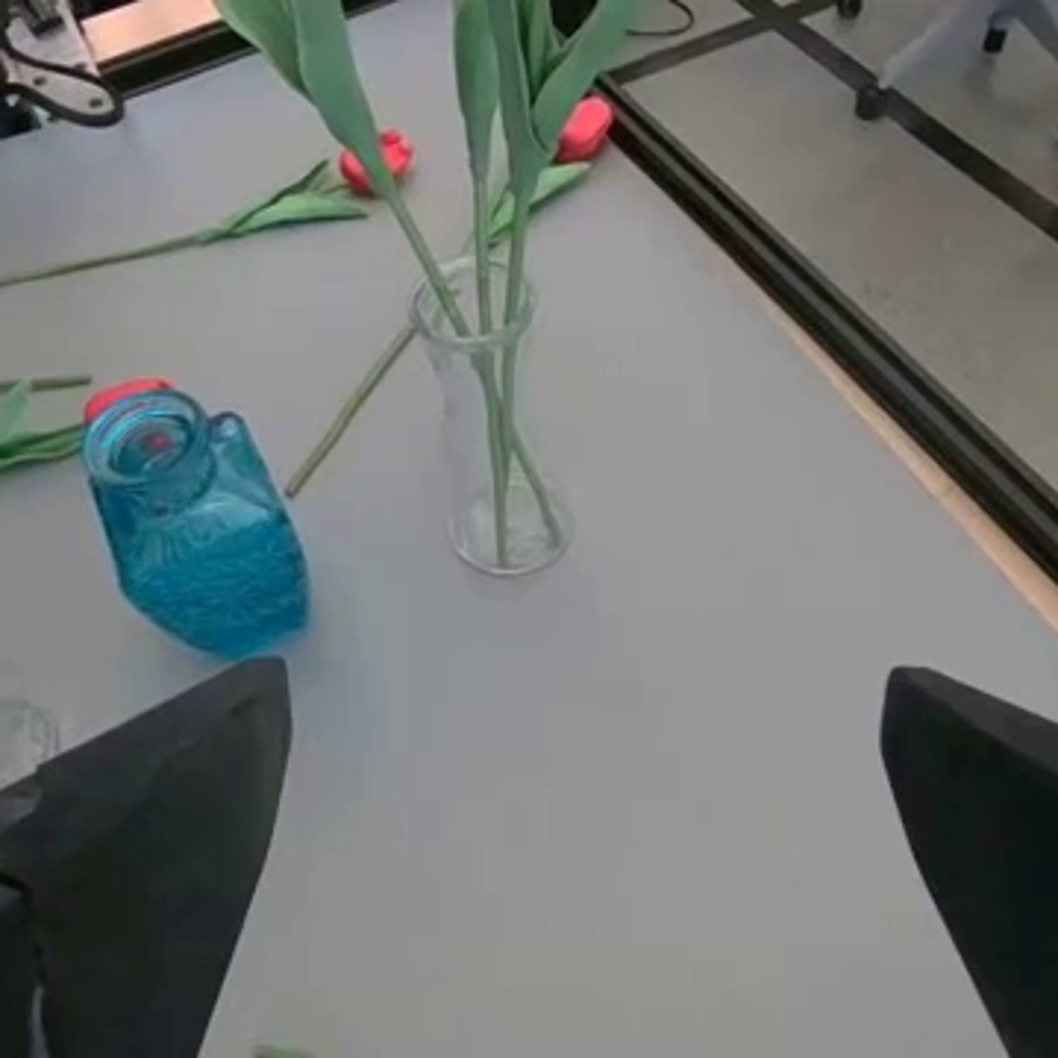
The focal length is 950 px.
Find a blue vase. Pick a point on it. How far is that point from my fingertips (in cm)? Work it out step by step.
Where the fingertips would meet: pixel (598, 696), depth ≈ 10.9 cm
Blue vase: pixel (198, 527), depth ≈ 34.4 cm
Ahead = object depth - fingertip depth = 34.4 - 10.9 = 23.5 cm
Right of the fingertips ≈ -12.2 cm
Down from the fingertips ≈ -2.1 cm
Distance = √(ahead² + right² + down²) = √(23.5² + (-12.2)² + (-2.1)²) = 26.6 cm
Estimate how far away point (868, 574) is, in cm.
42.1
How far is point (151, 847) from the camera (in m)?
0.073
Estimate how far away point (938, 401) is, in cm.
45.7
